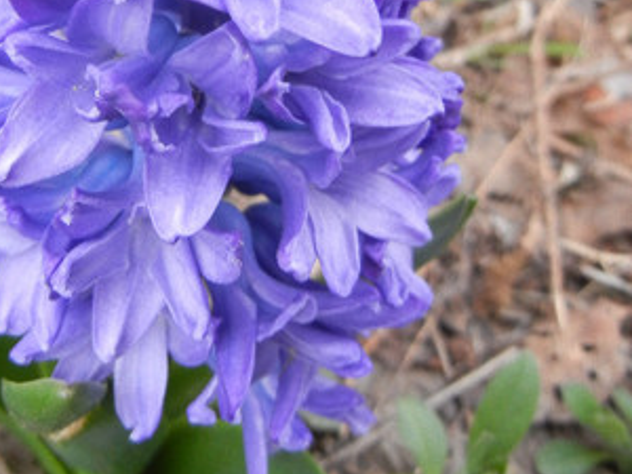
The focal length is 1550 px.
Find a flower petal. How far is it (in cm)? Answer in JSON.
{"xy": [142, 384], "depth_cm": 21.1}
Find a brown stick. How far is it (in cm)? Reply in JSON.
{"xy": [546, 121], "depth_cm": 34.5}
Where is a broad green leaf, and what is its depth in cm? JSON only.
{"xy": [116, 447], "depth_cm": 23.4}
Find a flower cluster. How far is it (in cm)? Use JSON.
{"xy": [203, 72], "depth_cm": 19.4}
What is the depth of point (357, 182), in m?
0.209
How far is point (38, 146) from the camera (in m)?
0.197
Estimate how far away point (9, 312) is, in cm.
21.3
